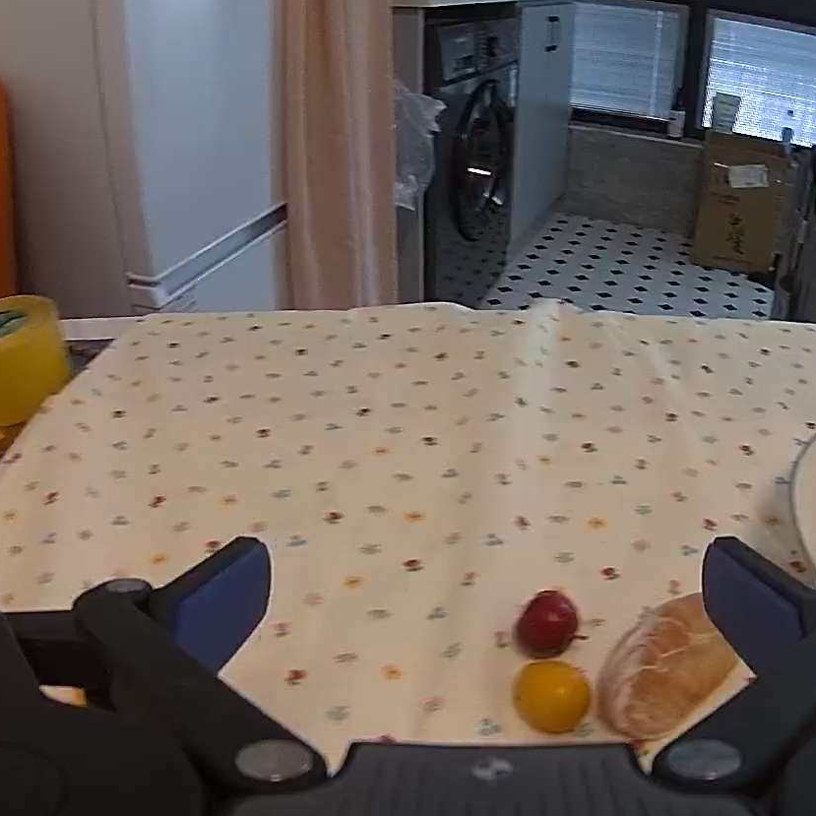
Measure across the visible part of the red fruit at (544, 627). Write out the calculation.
True size ≈ 2.6 cm
Opposite edges: (526, 653), (567, 598)
Size in pixels = √((567 - 526)² + (653 - 598)²) = 69 px
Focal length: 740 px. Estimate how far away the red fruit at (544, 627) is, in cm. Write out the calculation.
Distance = focal length · true size / size in pixels = 740 · 2.6 / 69 = 27.9 cm
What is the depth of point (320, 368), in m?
0.44
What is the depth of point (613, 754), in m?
0.06
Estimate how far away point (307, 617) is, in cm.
27.4
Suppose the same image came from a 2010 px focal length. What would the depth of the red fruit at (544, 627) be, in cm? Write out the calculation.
Distance = focal length · true size / size in pixels = 2010 · 2.6 / 69 = 75.7 cm
